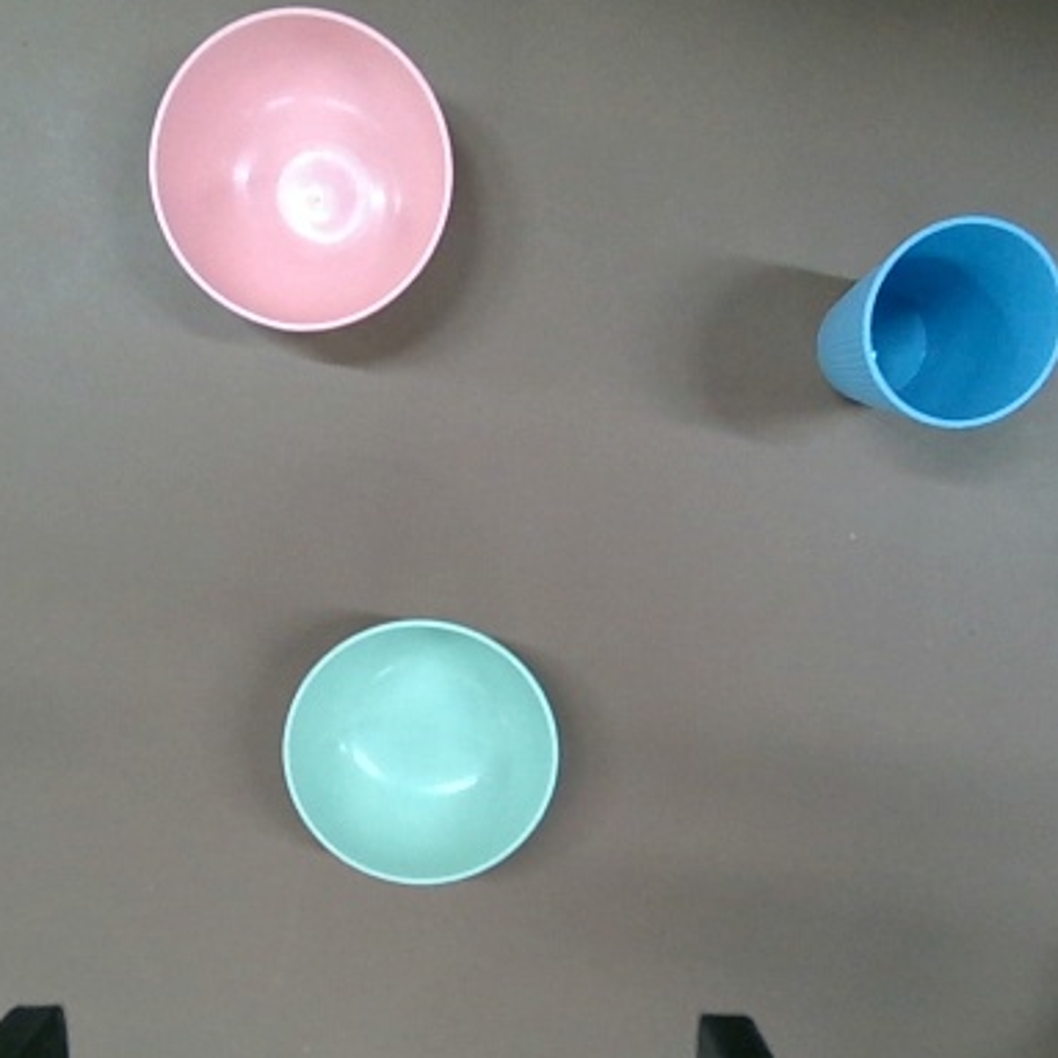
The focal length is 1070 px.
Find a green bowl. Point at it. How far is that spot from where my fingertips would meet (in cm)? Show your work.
Where the fingertips would meet: at (392, 1037), depth: about 16.4 cm
Green bowl: at (421, 741), depth: about 57.1 cm
Ahead = object depth - fingertip depth = 57.1 - 16.4 = 40.7 cm
Right of the fingertips: about -1.1 cm
Down from the fingertips: about -1.0 cm
Distance = sqrt(ahead^2 + right^2 + down^2) = sqrt(40.7^2 + (-1.1)^2 + (-1.0)^2) = 40.7 cm
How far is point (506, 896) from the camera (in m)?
0.590
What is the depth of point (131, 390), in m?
0.540
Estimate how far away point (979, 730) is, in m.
0.563
